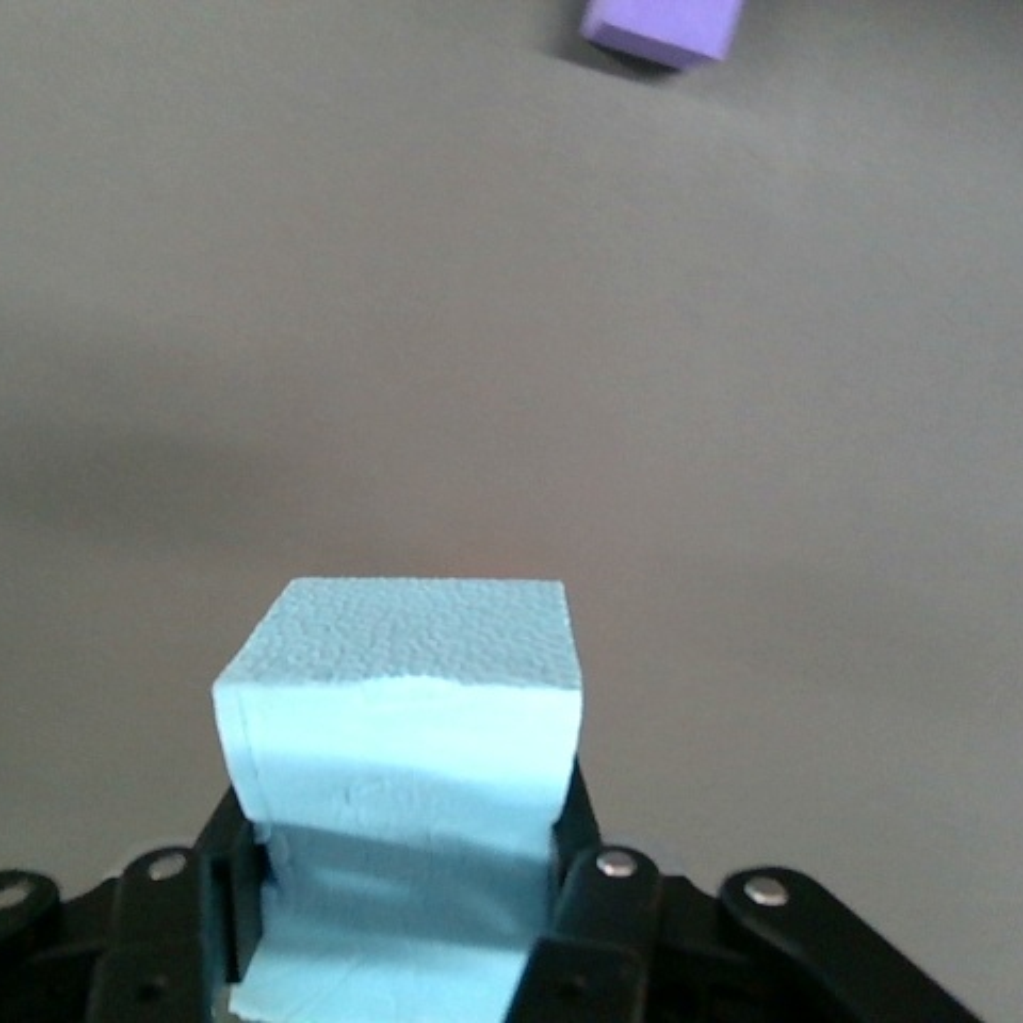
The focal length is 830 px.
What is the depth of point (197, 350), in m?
0.505
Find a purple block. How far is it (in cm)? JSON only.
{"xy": [678, 33], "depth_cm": 39.9}
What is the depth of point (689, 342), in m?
0.511
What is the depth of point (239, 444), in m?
0.528
